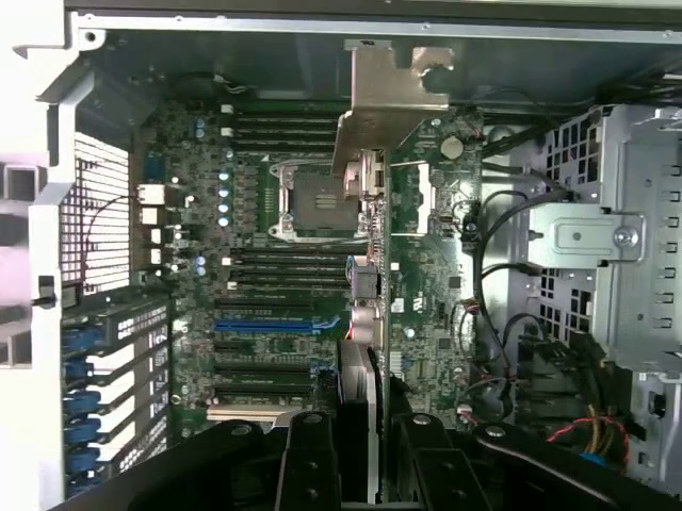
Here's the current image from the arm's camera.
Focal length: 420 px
[INFO] how much farther point column 612, row 83 is than point column 435, row 101 (inches): 8.6
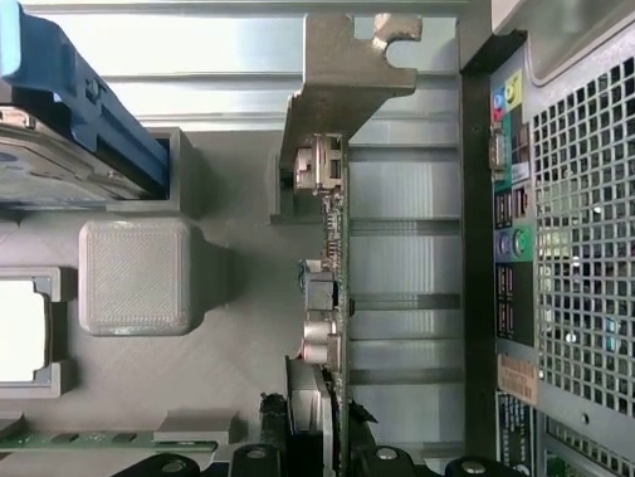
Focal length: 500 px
[INFO] how much farther point column 403, row 291 is than point column 519, row 234 (inches): 1.6
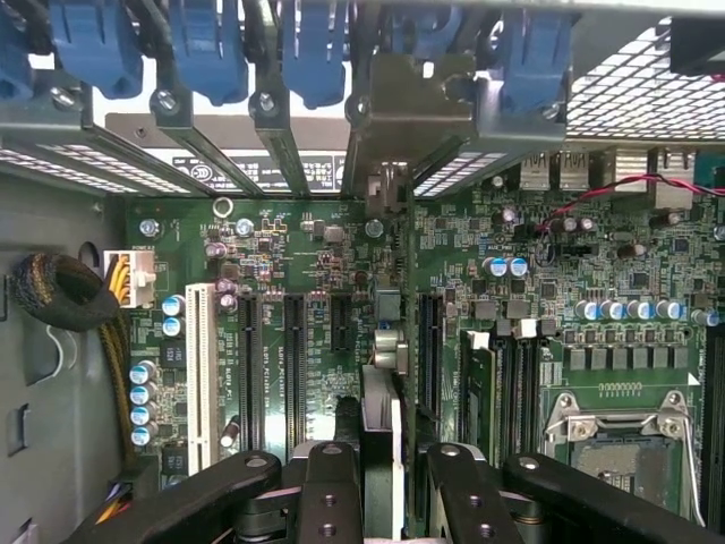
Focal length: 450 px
[INFO] how much farther point column 624, row 143 is than point column 26, row 87 (inches): 3.6
